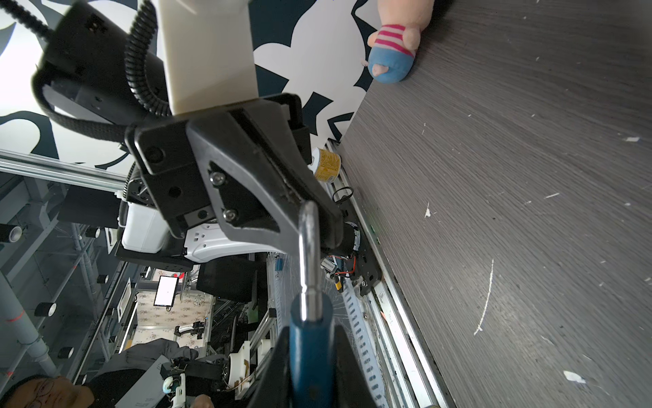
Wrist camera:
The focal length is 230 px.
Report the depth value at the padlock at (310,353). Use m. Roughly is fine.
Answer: 0.06
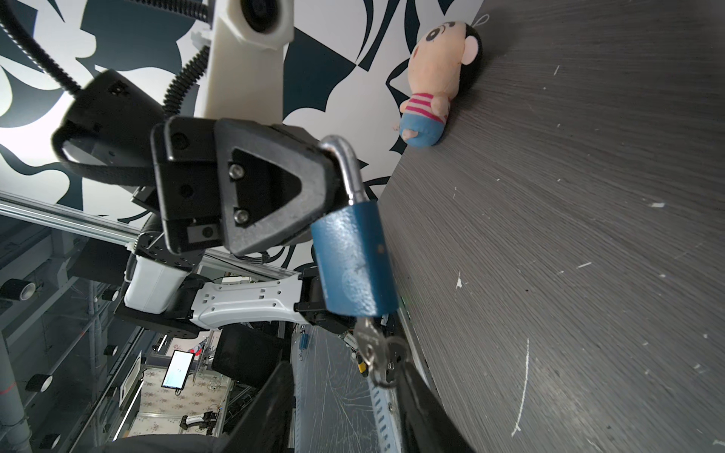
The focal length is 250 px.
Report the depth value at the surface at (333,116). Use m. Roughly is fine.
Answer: 0.57
